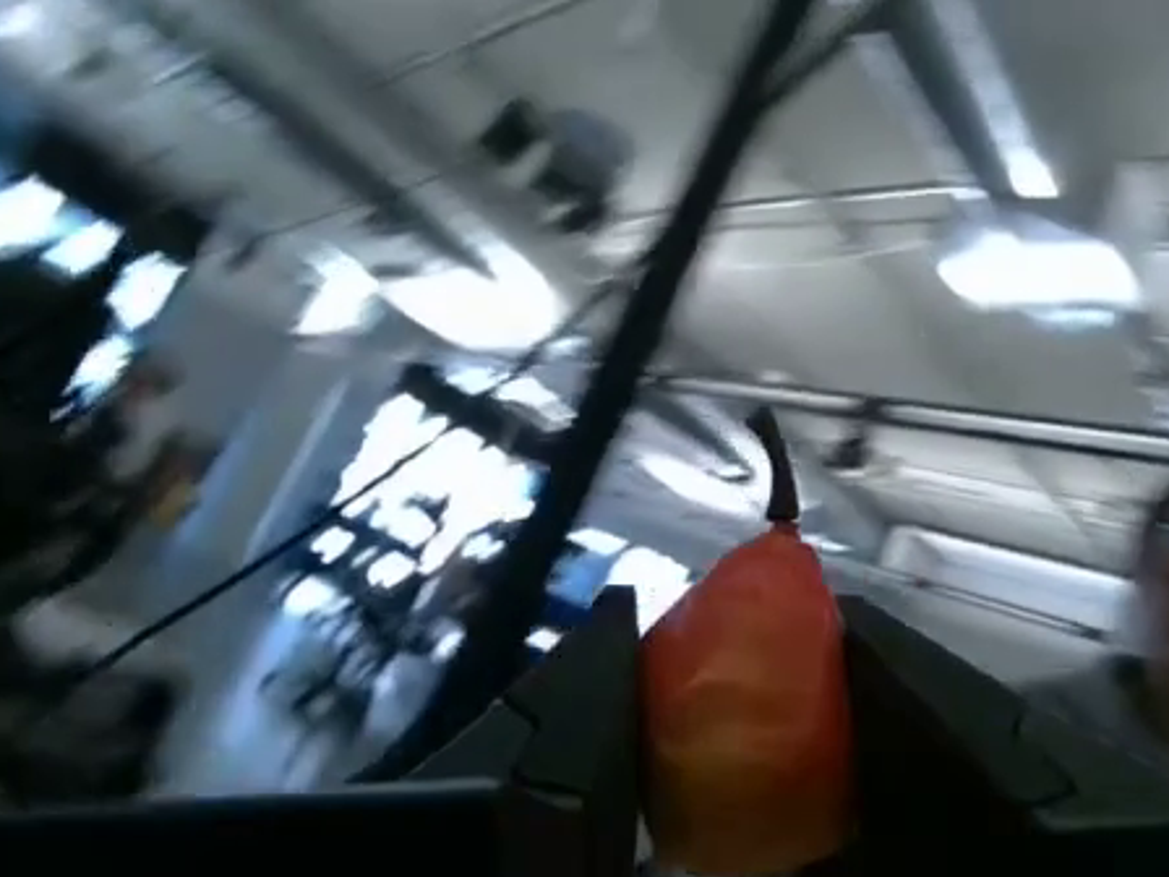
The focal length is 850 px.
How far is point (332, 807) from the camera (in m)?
0.04
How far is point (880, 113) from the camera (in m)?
2.67
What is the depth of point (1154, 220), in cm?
243.6
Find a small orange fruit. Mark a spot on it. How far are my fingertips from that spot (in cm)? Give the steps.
Where the fingertips would meet: pixel (739, 626), depth ≈ 11.0 cm
Small orange fruit: pixel (739, 703), depth ≈ 8.6 cm
Ahead = object depth - fingertip depth = 8.6 - 11.0 = -2.4 cm
Right of the fingertips ≈ -0.2 cm
Down from the fingertips ≈ 0.4 cm
Distance = √(ahead² + right² + down²) = √((-2.4)² + (-0.2)² + 0.4²) = 2.4 cm
